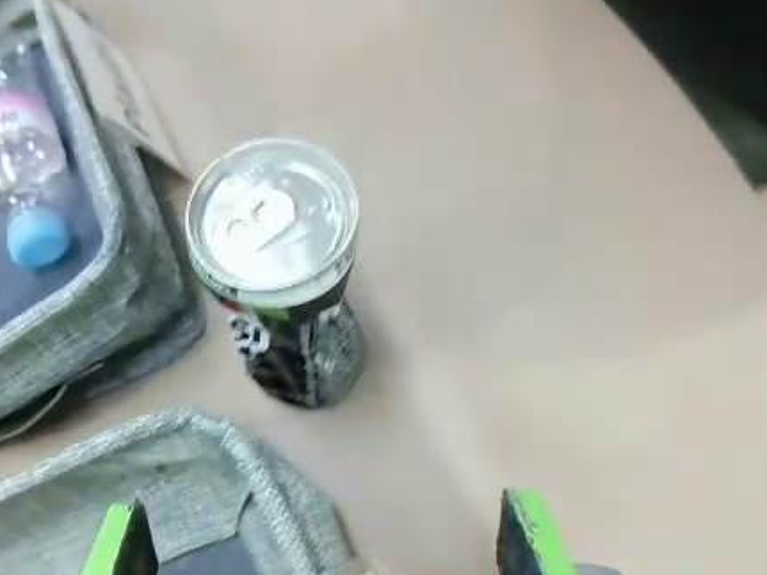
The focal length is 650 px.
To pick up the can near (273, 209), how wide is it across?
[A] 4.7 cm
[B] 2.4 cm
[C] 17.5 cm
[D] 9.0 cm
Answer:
[A]
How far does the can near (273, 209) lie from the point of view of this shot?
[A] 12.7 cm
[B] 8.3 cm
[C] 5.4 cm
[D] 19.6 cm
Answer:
[D]
